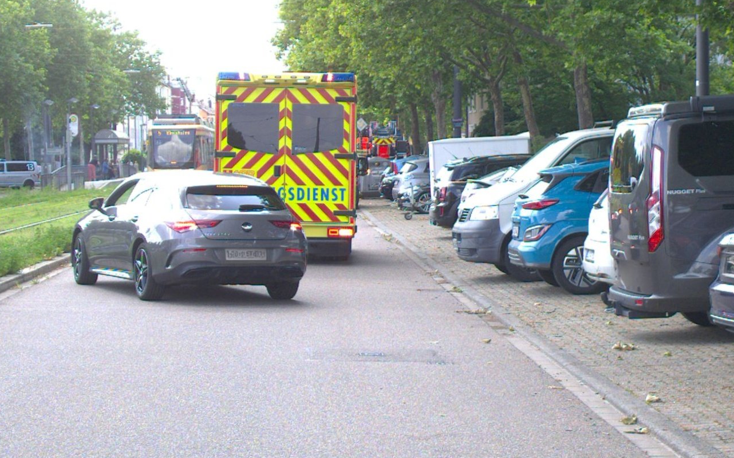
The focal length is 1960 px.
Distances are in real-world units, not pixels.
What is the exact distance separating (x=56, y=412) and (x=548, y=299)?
1099 cm

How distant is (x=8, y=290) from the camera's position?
71.9 feet

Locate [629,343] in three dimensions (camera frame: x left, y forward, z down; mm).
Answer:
(-2260, 16901, 983)

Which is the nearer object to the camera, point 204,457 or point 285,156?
point 204,457

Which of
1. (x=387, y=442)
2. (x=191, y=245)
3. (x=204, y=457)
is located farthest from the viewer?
(x=191, y=245)

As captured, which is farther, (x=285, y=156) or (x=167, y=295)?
(x=285, y=156)

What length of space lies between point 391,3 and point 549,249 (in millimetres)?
36158

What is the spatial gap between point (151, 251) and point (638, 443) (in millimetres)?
11798

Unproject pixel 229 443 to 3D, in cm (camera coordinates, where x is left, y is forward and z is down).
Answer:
(75, 1080, 117)

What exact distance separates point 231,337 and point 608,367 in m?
3.79

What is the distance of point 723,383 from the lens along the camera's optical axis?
13801 millimetres

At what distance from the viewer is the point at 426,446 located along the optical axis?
10823 millimetres

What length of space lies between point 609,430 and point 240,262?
32.7 feet

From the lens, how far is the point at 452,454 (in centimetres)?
1058

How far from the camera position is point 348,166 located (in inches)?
1171

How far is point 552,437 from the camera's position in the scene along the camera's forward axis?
37.1 feet

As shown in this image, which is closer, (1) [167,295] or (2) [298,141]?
(1) [167,295]

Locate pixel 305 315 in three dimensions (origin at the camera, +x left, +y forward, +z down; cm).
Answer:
(63, 2015, 88)

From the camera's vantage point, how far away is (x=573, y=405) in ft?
42.5

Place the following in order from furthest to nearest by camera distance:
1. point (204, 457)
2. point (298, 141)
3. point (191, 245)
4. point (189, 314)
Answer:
point (298, 141)
point (191, 245)
point (189, 314)
point (204, 457)

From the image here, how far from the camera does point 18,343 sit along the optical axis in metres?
16.3

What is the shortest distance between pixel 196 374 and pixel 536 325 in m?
5.49

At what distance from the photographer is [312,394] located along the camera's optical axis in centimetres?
1319
